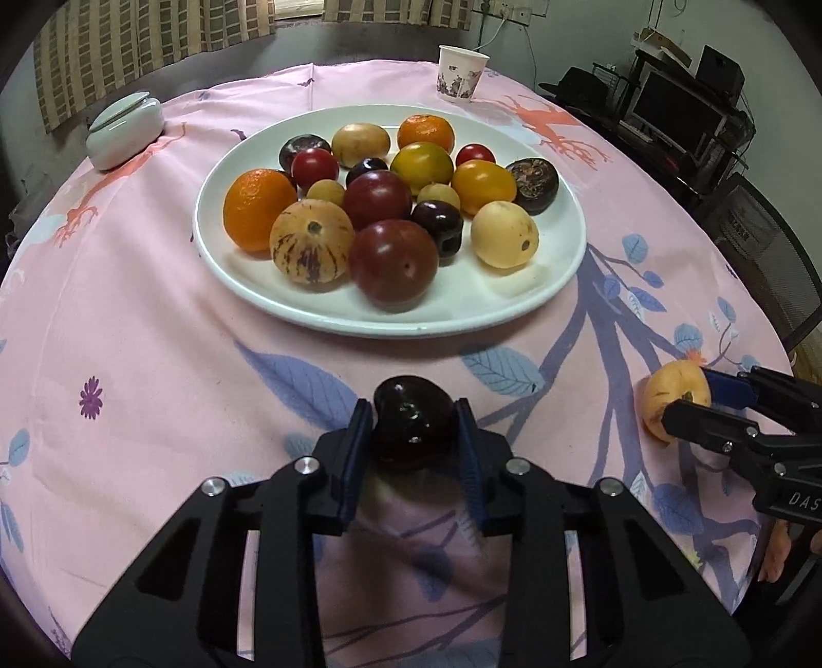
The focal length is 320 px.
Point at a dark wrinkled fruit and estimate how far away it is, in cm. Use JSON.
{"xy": [415, 432], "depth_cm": 10.2}
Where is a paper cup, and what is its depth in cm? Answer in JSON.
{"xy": [461, 68], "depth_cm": 31.8}
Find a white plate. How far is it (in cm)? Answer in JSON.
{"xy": [469, 298], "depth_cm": 16.0}
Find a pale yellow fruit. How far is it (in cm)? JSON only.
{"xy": [503, 230], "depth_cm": 15.1}
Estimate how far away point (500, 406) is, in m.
0.137
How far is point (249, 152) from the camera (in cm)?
19.3
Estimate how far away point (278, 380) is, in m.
0.130
